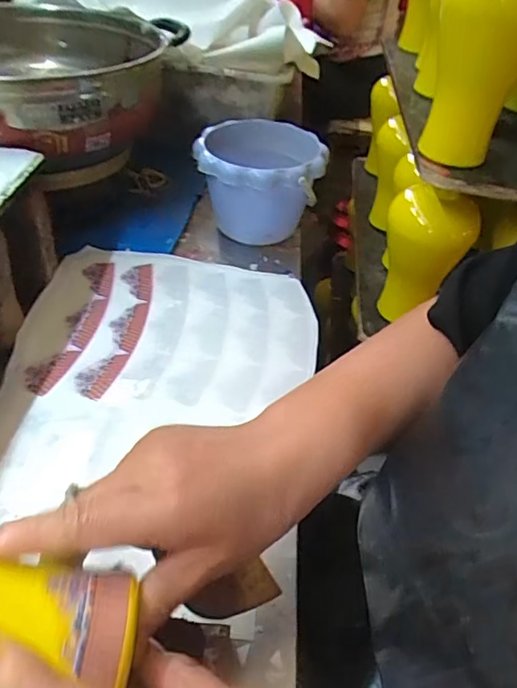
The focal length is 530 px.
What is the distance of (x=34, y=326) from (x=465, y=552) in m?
0.458

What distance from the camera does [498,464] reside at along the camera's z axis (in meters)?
0.232

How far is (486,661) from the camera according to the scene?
0.698 feet

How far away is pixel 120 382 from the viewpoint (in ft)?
1.596

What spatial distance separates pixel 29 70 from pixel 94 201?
209 mm

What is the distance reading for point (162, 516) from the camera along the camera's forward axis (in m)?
0.231

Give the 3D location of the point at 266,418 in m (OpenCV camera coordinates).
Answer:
(0.005, 0.043, 0.306)

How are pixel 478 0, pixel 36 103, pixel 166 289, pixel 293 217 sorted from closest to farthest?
pixel 478 0
pixel 36 103
pixel 166 289
pixel 293 217

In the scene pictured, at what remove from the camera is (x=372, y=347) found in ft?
1.215

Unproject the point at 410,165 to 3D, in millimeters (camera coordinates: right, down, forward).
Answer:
(207, -243, 726)

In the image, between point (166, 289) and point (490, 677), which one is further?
point (166, 289)

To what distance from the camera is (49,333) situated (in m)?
0.547

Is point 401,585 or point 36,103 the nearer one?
point 401,585

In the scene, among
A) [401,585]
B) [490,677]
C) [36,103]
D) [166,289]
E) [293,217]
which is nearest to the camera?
[490,677]

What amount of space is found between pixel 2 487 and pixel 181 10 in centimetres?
126.9

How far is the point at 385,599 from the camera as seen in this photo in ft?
0.878

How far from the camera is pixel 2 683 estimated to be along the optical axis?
15.8 cm

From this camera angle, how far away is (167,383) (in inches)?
19.35

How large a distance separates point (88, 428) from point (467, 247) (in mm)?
461

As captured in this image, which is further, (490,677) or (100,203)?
(100,203)

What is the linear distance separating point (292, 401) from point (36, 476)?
0.738 ft

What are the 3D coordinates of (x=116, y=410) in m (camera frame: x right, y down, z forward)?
(-0.123, 0.058, 0.462)

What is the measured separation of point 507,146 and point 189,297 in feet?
1.217
